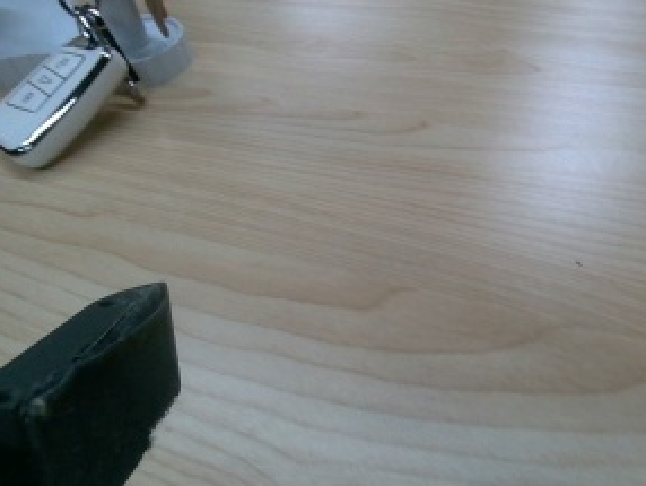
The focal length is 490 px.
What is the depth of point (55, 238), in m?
0.195
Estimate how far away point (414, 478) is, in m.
0.132
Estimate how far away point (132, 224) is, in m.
0.198
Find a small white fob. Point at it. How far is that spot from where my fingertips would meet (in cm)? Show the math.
Where the fingertips would meet: pixel (414, 308), depth ~ 11.2 cm
Small white fob: pixel (37, 120), depth ~ 21.1 cm
Forward = object depth - fingertip depth = 21.1 - 11.2 = 9.9 cm
Right of the fingertips ~ -15.5 cm
Down from the fingertips ~ -7.4 cm
Straight-line distance = sqrt(forward**2 + right**2 + down**2) = sqrt(9.9**2 + (-15.5)**2 + (-7.4)**2) = 19.8 cm
